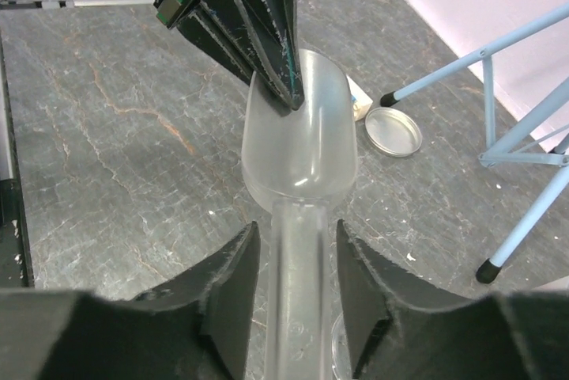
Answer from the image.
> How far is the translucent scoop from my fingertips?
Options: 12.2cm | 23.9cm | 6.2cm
6.2cm
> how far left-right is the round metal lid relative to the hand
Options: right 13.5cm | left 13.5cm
right 13.5cm
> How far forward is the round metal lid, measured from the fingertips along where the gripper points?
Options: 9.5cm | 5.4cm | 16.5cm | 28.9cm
28.9cm
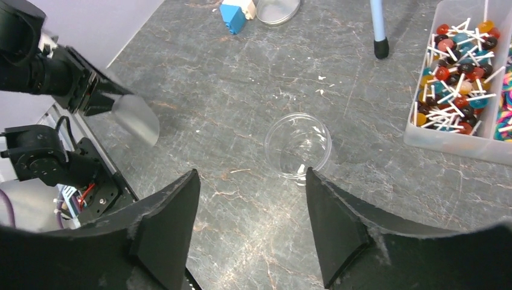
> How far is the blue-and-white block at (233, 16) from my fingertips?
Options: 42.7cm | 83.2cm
42.7cm
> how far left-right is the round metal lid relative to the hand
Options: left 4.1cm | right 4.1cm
right 4.1cm
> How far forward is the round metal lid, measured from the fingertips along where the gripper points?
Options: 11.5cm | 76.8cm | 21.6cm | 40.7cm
40.7cm
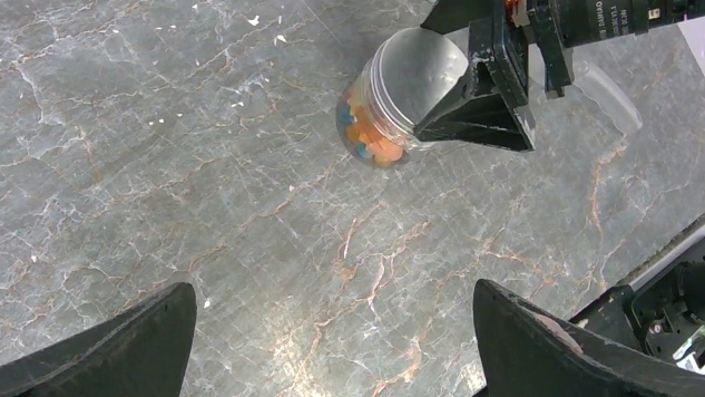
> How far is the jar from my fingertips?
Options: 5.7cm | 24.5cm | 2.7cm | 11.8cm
24.5cm
